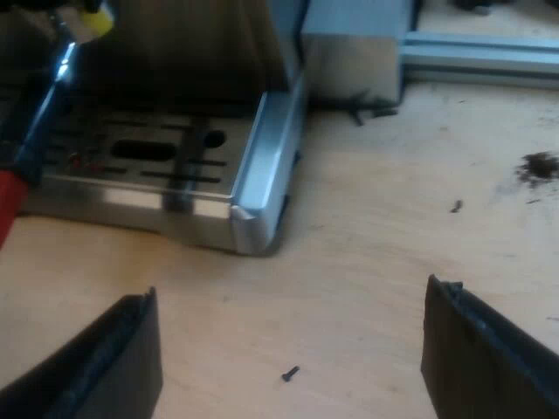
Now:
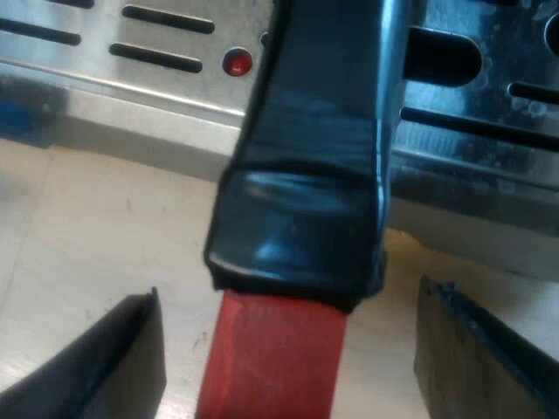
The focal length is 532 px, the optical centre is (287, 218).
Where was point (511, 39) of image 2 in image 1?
[197, 141]
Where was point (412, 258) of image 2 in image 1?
[178, 256]
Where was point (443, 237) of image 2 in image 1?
[178, 234]
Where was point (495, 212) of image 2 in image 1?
[182, 209]
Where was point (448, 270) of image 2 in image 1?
[195, 260]
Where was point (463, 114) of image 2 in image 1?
[172, 171]
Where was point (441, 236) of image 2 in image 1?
[177, 233]
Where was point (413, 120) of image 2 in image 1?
[152, 175]
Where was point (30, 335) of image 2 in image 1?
out of view
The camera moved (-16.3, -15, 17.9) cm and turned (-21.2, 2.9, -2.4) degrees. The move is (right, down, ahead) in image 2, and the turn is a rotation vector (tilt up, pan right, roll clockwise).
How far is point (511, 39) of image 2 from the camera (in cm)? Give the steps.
Match in image 1: (197, 141)
Lens distortion: small
Without the rotation = (197, 141) rotated by (21.2, -2.9, 2.4) degrees = (163, -90)
Disparity in x = 163 - 511 = -348 px
Pixels from centre = 163 - 287 = -124 px
Depth = (focal length · move right - pixels from centre · move ahead) / disparity = (532 · (-16.3) - (-124) · 17.9) / (-348) = (-8671.6 - (-2219.6)) / (-348) = -6452 / (-348) = 18.5 cm
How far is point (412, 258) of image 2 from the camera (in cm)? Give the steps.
Match in image 1: (178, 256)
Lens distortion: small
Without the rotation = (178, 256) rotated by (21.2, -2.9, 2.4) degrees = (146, 48)
Disparity in x = 146 - 412 = -266 px
Pixels from centre = 146 - 287 = -141 px
Depth = (focal length · move right - pixels from centre · move ahead) / disparity = (532 · (-16.3) - (-141) · 17.9) / (-266) = (-8671.6 - (-2523.9)) / (-266) = -6147.7 / (-266) = 23.1 cm
